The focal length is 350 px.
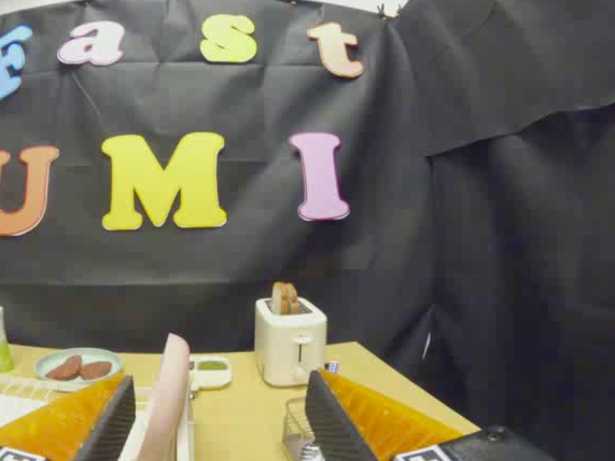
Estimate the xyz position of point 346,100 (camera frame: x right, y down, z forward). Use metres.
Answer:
(0.152, -0.495, 1.094)

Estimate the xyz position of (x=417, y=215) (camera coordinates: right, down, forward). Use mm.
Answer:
(376, -57, 1134)

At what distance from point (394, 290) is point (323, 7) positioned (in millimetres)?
1251

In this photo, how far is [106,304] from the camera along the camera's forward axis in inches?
32.21

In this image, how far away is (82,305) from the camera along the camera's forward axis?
0.793 metres

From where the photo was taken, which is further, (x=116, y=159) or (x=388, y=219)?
(x=388, y=219)

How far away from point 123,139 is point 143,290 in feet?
1.646

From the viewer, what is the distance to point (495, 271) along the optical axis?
86.4cm

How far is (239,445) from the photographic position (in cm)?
41.9

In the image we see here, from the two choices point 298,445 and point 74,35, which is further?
point 74,35

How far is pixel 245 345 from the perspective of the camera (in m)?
0.947

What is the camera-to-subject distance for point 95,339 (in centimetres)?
80.0

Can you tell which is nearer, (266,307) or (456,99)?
(266,307)

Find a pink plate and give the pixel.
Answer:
(165, 403)

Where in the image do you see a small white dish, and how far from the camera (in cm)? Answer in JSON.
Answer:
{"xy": [210, 371], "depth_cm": 66.7}

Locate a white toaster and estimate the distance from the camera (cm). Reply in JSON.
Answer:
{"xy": [290, 339], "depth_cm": 63.8}

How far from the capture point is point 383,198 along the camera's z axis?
110.7 centimetres

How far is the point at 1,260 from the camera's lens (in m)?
0.703

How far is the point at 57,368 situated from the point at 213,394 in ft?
1.162

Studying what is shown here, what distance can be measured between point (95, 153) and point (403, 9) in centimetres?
133.0

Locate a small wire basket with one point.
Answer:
[301,436]
